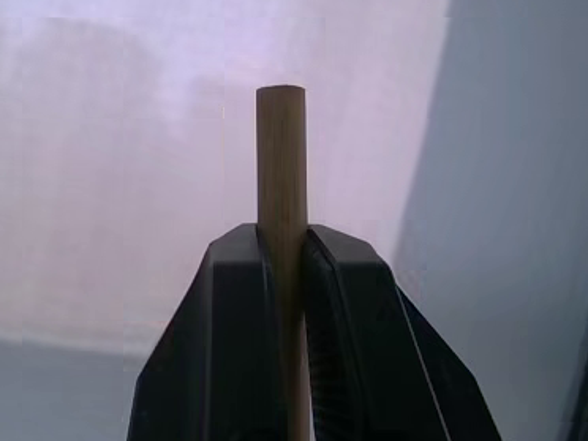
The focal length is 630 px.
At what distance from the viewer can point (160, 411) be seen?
0.211 feet

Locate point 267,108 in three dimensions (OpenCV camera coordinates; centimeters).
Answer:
(-0.4, -1.8, 10.1)

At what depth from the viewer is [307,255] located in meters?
0.092

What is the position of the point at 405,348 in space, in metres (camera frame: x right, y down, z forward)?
(0.012, 0.014, 0.071)

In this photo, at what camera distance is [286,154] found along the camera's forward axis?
0.328 feet

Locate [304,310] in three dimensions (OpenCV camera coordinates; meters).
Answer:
(0.001, 0.013, 0.092)

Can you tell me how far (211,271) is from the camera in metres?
0.081

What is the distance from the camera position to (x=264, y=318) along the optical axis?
0.072m

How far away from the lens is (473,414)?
7.0cm

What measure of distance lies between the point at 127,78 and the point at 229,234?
43.3cm

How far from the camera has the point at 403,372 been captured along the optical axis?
0.069 m

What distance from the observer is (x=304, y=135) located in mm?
105

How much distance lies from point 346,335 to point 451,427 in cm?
1.4

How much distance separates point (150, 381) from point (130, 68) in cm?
46.8

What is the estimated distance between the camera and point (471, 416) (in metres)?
0.070

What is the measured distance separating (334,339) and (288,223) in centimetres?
2.7

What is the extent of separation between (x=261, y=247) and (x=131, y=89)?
442mm
